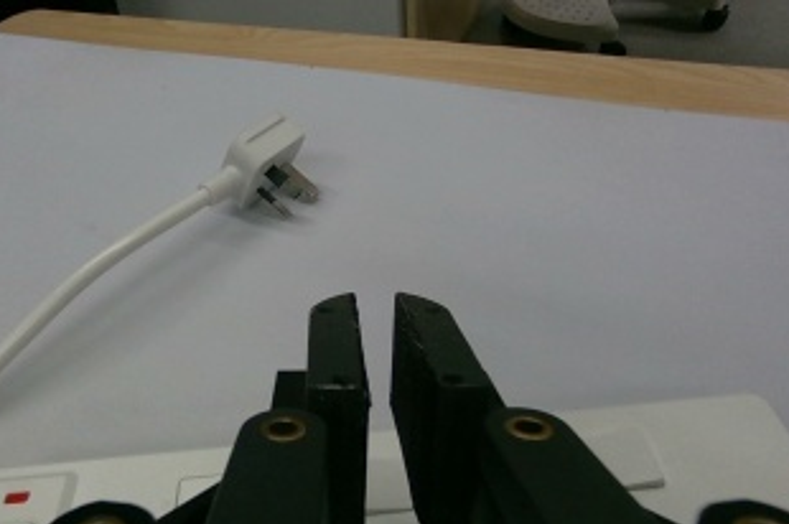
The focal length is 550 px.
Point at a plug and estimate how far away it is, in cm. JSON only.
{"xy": [263, 151], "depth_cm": 22.8}
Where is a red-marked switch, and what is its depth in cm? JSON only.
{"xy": [16, 497], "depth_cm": 14.4}
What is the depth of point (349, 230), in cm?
23.7
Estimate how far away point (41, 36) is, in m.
0.479
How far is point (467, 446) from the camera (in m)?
0.077
